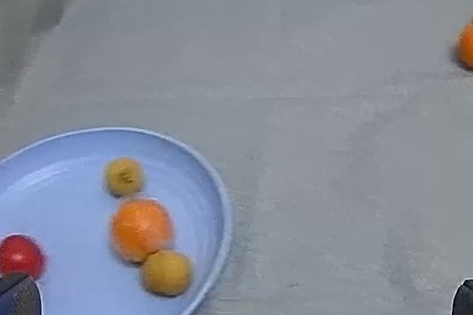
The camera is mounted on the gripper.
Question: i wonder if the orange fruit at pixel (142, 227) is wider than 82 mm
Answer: No.

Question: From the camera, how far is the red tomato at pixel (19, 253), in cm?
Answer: Approximately 37.2 cm.

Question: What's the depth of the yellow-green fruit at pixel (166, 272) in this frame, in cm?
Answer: It's roughly 35.4 cm from the lens.

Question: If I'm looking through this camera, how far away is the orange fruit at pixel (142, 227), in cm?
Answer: 37.0 cm from the camera.

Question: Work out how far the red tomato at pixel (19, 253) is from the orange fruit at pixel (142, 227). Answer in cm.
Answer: I'd say 8.1 cm.

